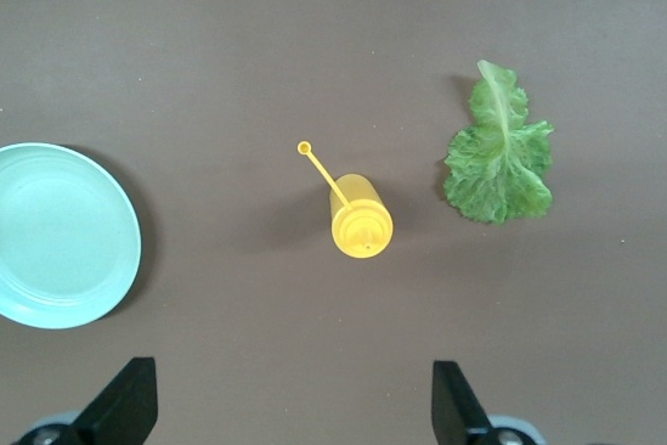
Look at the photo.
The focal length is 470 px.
Describe the green lettuce leaf's position with the gripper's fingertips as the reference point: three values x, y, z in inches, camera axes x forward, y left, z up. (12.3, -7.2, 3.9)
where is the yellow squeeze bottle relative to the camera? answer as x, y, z in inches, using x forward, y left, z up. (14.0, -1.0, -0.8)
